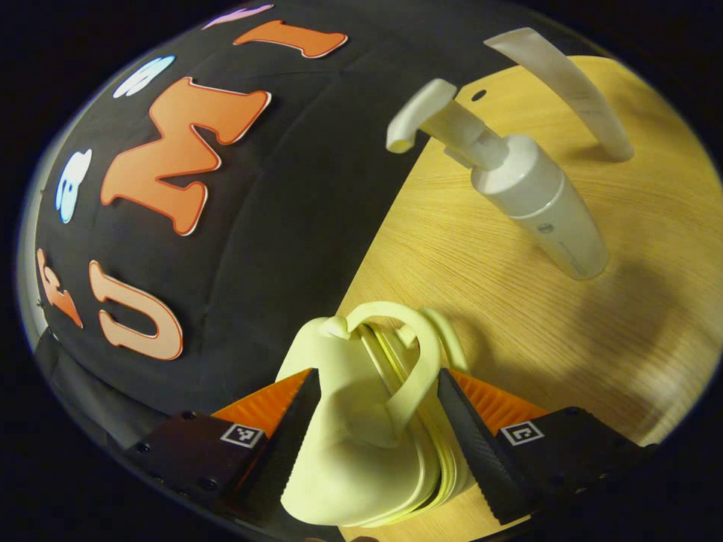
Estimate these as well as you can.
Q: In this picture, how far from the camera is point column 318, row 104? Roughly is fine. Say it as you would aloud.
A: Forty-three centimetres.
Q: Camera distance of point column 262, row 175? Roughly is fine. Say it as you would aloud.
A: Forty-six centimetres.
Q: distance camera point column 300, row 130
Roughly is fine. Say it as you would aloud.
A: Forty-five centimetres.
